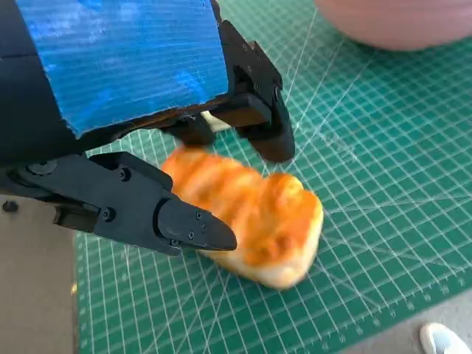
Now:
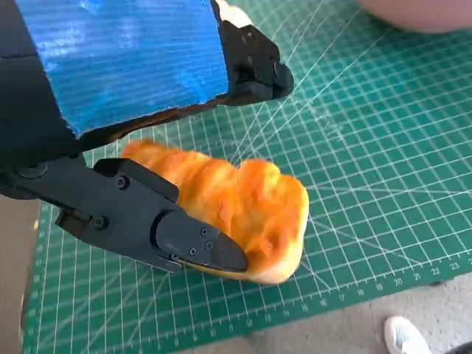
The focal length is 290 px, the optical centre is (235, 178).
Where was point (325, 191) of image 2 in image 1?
[352, 211]
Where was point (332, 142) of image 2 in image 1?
[348, 164]
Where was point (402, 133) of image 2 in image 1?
[412, 146]
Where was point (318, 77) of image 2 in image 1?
[321, 105]
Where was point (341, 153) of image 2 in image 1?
[358, 173]
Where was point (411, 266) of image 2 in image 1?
[454, 273]
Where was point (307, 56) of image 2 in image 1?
[305, 87]
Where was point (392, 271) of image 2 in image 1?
[437, 281]
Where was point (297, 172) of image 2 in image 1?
[321, 197]
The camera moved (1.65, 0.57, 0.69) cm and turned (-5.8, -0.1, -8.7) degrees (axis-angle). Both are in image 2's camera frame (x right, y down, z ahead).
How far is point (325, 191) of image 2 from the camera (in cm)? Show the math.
Match in image 1: (352, 211)
Lens distortion: small
Without the rotation = (352, 211) rotated by (5.8, 0.1, 8.7) degrees = (347, 199)
Disparity in x = 347 - 325 = 22 px
Pixels from centre = 347 - 235 = 112 px
Depth = (focal length · move right - pixels from centre · move ahead) / disparity = (290 · 1.65 - 112 · 0.69) / 22 = (478.5 - 77.28) / 22 = 401.22 / 22 = 18.2 cm
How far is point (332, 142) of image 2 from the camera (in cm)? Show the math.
Match in image 1: (348, 164)
Lens distortion: small
Without the rotation = (348, 164) rotated by (5.8, 0.1, 8.7) degrees = (352, 152)
Disparity in x = 352 - 332 = 20 px
Pixels from centre = 352 - 235 = 117 px
Depth = (focal length · move right - pixels from centre · move ahead) / disparity = (290 · 1.65 - 117 · 0.69) / 20 = (478.5 - 80.73) / 20 = 397.77 / 20 = 19.9 cm
